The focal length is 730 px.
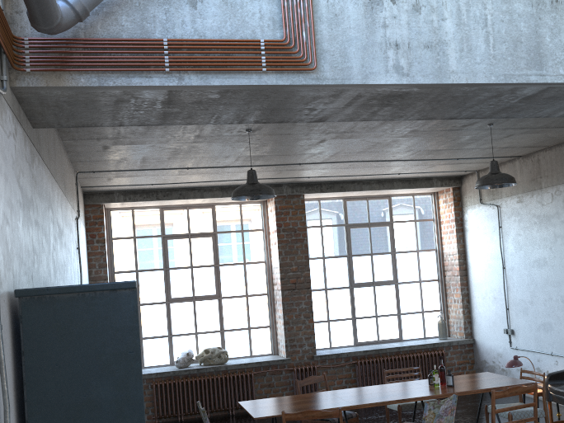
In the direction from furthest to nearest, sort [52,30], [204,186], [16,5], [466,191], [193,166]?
1. [466,191]
2. [204,186]
3. [193,166]
4. [16,5]
5. [52,30]

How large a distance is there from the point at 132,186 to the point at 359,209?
4.50m

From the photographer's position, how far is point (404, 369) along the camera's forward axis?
9590 millimetres

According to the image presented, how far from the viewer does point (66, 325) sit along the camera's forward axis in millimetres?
3585

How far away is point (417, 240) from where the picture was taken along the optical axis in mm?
14288

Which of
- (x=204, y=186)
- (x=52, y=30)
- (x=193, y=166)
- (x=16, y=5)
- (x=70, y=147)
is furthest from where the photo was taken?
(x=204, y=186)

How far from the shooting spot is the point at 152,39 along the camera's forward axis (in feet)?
14.2

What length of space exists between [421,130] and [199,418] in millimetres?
6361

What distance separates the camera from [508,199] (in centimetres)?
1204

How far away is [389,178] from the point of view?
523 inches

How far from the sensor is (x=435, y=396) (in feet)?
24.8

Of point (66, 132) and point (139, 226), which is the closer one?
point (66, 132)

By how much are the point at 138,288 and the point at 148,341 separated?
97 centimetres

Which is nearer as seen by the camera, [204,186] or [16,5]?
[16,5]

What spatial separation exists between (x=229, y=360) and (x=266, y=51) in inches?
370

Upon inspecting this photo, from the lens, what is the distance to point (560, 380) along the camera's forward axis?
30.7 feet

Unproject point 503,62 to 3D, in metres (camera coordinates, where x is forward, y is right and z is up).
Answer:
(4.83, 1.47, 0.99)

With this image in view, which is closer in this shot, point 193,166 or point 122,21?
point 122,21

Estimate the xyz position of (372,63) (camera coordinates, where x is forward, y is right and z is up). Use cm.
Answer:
(464, 57, 93)

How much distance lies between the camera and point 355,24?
15.2 feet

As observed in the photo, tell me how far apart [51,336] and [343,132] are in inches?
220

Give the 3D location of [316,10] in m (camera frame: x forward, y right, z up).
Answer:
(4.59, 0.21, 1.25)

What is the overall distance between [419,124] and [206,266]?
6069 millimetres
